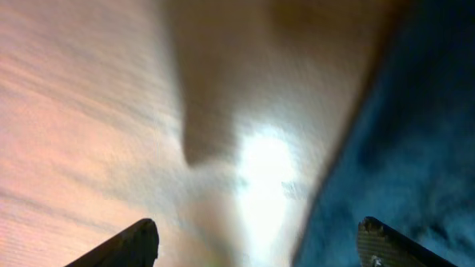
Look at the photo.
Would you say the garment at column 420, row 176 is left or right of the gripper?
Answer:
right
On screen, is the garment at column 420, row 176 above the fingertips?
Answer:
yes
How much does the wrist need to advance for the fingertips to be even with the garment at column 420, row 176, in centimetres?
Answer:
2.6
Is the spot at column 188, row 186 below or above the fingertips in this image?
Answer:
above
